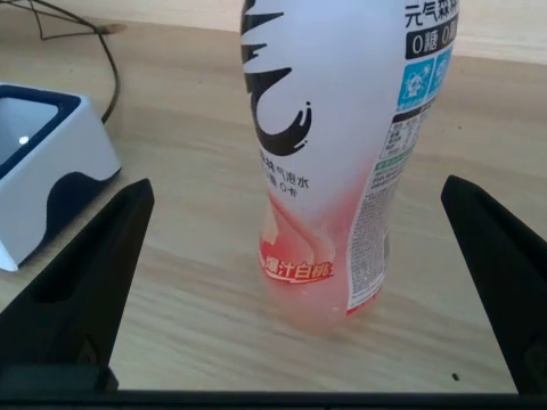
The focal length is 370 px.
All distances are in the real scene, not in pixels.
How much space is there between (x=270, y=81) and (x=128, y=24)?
528 mm

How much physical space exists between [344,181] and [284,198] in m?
0.023

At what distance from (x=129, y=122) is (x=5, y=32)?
14.61 inches

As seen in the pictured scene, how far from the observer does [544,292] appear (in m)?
0.077

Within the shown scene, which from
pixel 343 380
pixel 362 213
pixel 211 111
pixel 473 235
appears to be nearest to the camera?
pixel 473 235

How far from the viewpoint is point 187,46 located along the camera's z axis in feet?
1.508

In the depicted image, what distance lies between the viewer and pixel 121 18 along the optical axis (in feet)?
1.780

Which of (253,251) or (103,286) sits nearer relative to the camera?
(103,286)

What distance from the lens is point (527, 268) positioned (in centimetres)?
8.2

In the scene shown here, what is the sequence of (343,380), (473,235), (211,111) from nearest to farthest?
(473,235) → (343,380) → (211,111)

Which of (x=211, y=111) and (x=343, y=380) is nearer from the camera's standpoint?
(x=343, y=380)

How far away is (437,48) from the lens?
0.316 ft

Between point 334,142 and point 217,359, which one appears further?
point 217,359

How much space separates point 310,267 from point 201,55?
1.187ft

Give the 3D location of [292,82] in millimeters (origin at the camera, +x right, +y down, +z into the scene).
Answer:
(5, -32, 98)

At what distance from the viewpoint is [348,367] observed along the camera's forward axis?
0.582 ft

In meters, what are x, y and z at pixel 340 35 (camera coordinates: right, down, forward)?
(0.016, -0.040, 0.088)

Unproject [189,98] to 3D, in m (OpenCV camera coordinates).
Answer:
(-0.082, -0.105, 0.365)

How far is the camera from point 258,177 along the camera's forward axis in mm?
278

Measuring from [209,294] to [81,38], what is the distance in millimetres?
464

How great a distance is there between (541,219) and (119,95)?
0.380 meters

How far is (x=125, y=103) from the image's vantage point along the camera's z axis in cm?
36.8

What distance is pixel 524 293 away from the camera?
0.082 metres
